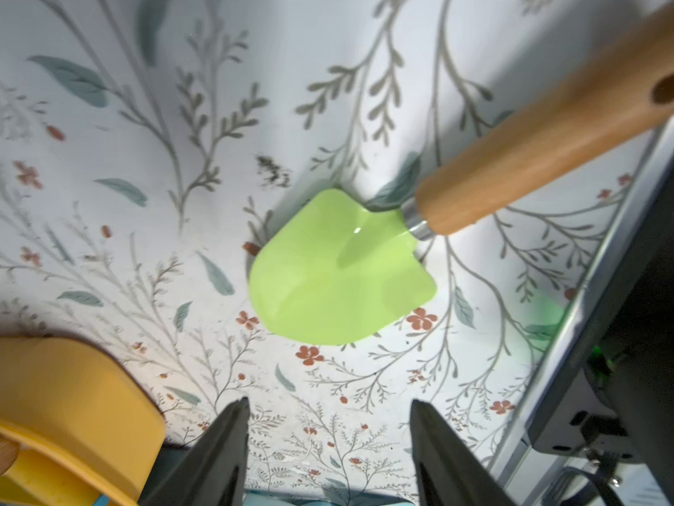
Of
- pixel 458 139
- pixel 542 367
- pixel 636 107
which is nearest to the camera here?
pixel 636 107

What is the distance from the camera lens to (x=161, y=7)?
0.101m

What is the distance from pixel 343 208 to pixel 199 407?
0.237 meters

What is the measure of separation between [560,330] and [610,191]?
0.244 ft

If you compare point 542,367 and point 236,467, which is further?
point 542,367

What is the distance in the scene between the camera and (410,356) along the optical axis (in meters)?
0.186

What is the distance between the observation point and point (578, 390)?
0.168m

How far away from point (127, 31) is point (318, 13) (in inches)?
2.81

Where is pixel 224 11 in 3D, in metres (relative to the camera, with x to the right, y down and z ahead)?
(-0.038, -0.076, 0.099)

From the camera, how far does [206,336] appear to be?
0.205 m

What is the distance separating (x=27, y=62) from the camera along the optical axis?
0.385 feet

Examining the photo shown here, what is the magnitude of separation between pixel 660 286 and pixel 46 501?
38.7 centimetres

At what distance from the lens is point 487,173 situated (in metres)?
0.094

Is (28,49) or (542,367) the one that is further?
(542,367)

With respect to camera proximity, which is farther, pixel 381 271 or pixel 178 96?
pixel 381 271

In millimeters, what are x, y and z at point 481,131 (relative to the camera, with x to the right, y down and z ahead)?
(53, -41, 109)

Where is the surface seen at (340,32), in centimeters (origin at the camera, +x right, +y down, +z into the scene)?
(0.1, -6.9, 9.8)

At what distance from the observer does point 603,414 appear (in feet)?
0.507

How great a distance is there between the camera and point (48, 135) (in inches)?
5.32

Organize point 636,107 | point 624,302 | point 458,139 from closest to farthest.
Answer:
point 636,107, point 458,139, point 624,302

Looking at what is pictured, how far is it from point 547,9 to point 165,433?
405 mm

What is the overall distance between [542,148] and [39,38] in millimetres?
183

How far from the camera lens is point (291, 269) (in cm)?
15.3
